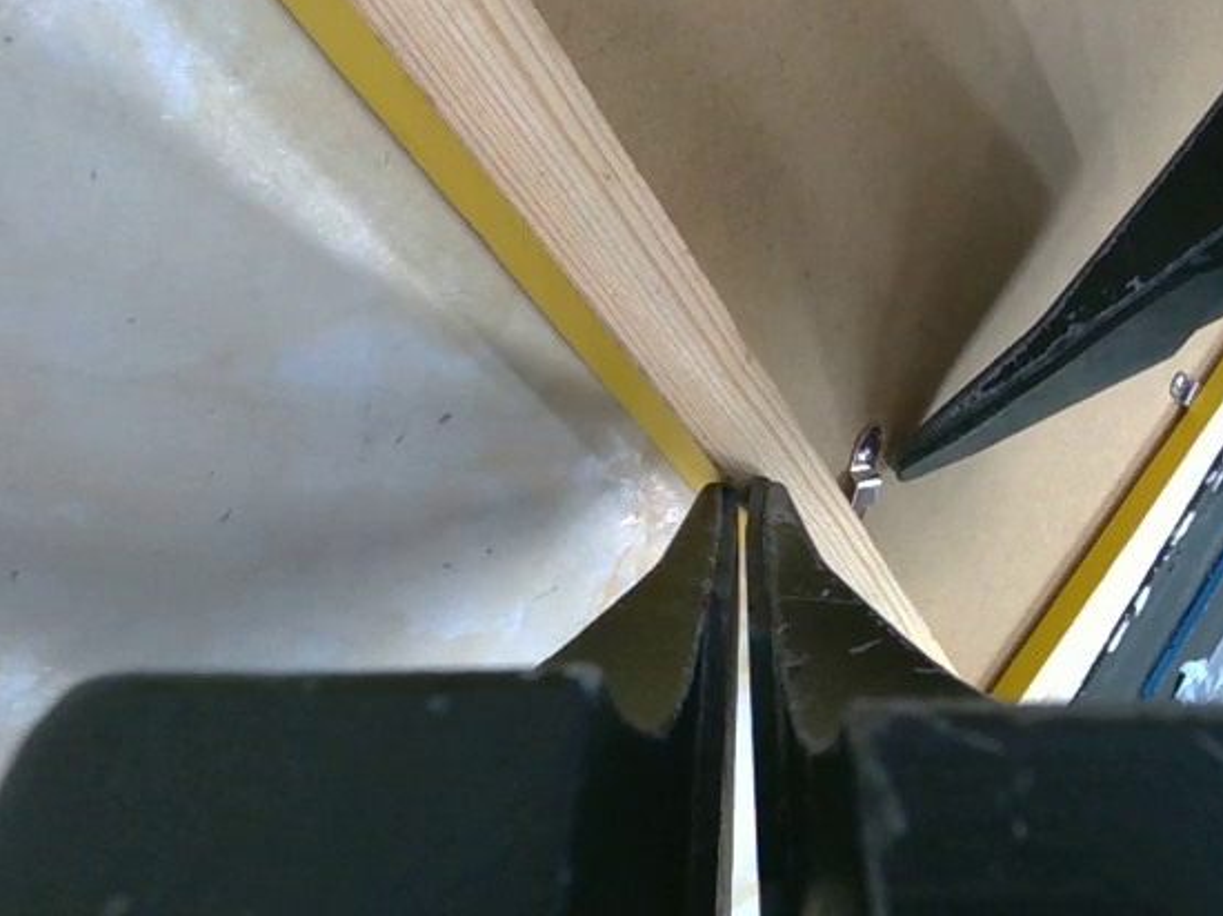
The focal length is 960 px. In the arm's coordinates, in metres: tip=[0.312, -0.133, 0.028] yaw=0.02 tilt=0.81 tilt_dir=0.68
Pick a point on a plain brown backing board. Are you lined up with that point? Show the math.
Plain brown backing board: at (906, 43)
Where the gripper would land, going straight down: (673, 463)
Offset right in the picture ≈ 0.040 m
Offset up in the picture ≈ 0.066 m
Picture right, in the arm's axes = (cos(yaw), sin(yaw)) = (cos(0.02), sin(0.02)) = (1.000, 0.020)
Picture up, in the arm's axes = (-sin(yaw), cos(yaw)) = (-0.020, 1.000)
Move = offset right * picture right + offset up * picture up = 0.040 * (1.000, 0.020) + 0.066 * (-0.020, 1.000) = (0.039, 0.067) m
Target = tip + move = (0.312, -0.133) + (0.039, 0.067) = (0.351, -0.066) m
Length of the move = sqrt(0.039^2 + 0.067^2) = 0.078 m
Lined up (within 0.02 m)? 0.078 >= 0.02, so no
